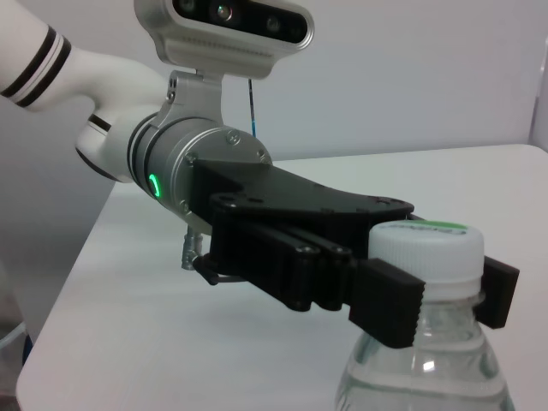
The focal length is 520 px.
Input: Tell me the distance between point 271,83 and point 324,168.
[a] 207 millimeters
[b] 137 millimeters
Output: b
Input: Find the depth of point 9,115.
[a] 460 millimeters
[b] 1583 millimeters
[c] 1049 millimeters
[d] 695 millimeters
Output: d
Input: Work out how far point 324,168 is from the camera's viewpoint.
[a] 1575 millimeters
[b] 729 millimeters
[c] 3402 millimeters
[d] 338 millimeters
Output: b
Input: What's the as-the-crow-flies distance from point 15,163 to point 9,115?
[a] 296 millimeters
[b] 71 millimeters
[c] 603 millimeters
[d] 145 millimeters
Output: b
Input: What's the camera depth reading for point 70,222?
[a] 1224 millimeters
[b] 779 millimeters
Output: b
